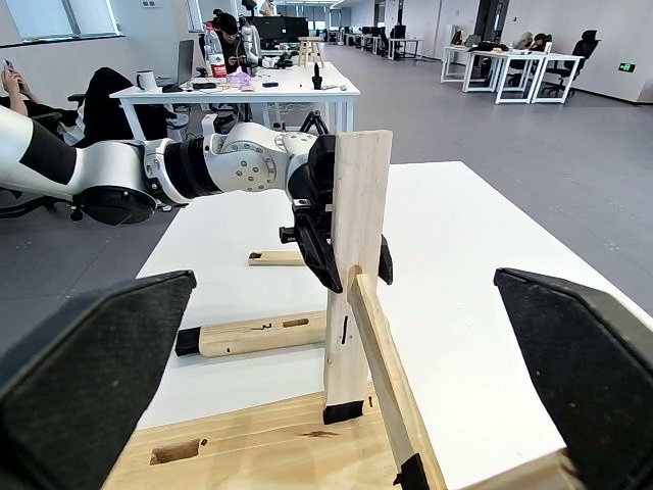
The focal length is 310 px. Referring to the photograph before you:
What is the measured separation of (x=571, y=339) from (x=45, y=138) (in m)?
0.392

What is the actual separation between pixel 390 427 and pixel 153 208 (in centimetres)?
31.6

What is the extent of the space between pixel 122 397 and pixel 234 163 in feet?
0.909

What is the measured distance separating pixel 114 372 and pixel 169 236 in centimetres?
56.4

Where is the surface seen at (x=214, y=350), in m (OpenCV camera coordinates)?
(-0.139, 0.101, 0.344)

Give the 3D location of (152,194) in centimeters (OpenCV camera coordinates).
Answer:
(-19.5, -6.8, 32.2)

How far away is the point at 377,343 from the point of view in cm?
17.8

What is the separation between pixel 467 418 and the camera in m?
0.298

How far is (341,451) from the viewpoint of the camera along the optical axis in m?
0.261

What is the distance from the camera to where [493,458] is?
26.9 cm

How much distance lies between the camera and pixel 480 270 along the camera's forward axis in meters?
0.481

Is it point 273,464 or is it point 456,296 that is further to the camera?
point 456,296

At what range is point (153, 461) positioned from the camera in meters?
0.262

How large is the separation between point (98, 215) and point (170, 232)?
10.63 inches

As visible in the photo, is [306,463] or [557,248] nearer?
[306,463]

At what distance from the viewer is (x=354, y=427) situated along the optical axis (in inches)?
10.93

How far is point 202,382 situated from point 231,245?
26.6 centimetres

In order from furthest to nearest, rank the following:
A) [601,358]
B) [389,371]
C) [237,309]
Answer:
[237,309] → [389,371] → [601,358]

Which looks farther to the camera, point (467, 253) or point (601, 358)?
point (467, 253)

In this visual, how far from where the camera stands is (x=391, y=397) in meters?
0.152

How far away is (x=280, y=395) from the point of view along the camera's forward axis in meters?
0.313

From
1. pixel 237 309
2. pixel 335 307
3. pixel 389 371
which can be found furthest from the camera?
pixel 237 309

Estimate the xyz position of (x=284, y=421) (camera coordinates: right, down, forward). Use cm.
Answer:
(-5.1, 14.8, 28.5)
